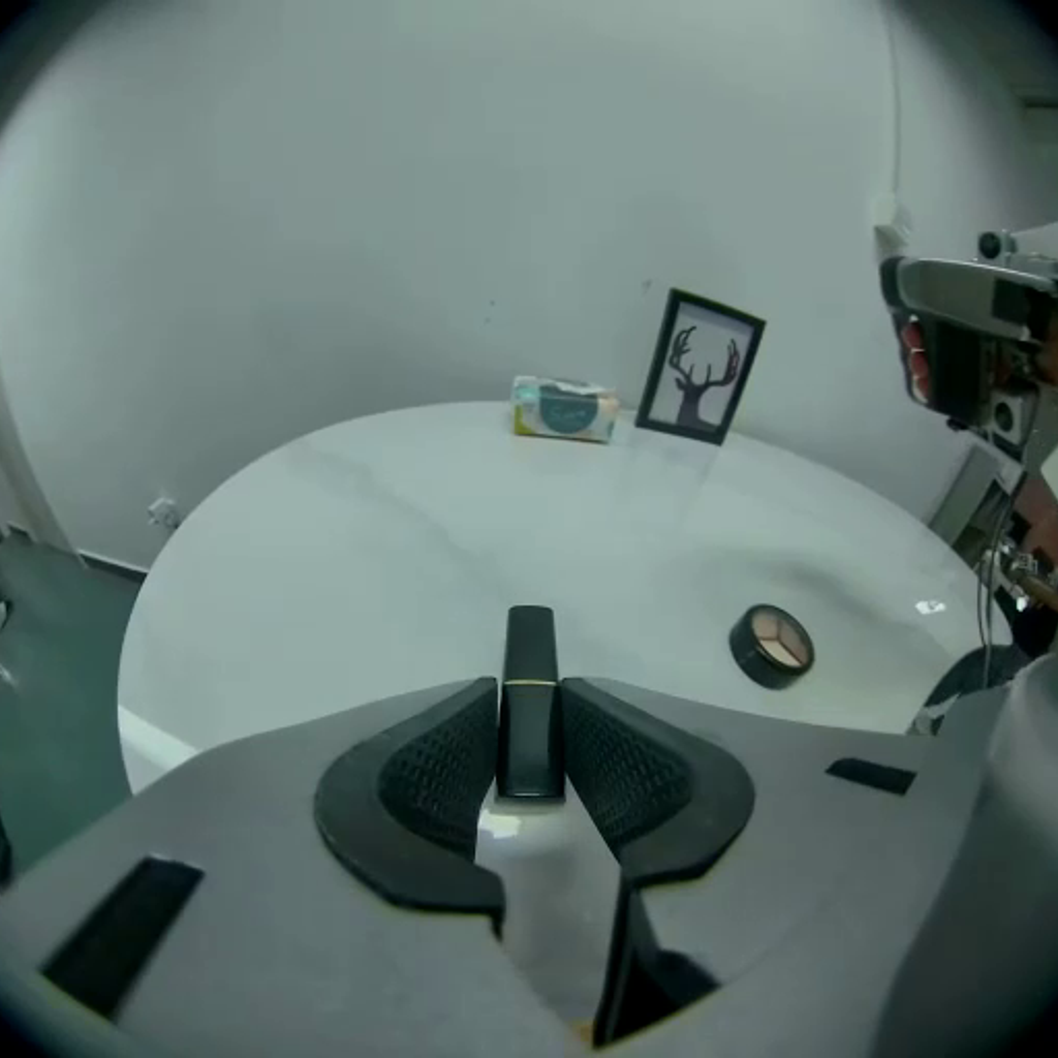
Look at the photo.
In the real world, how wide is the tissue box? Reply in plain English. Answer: The width of the tissue box is 6.4 cm.
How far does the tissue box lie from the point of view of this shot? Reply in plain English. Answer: From the viewpoint of this photo, the tissue box is 33.6 cm away.
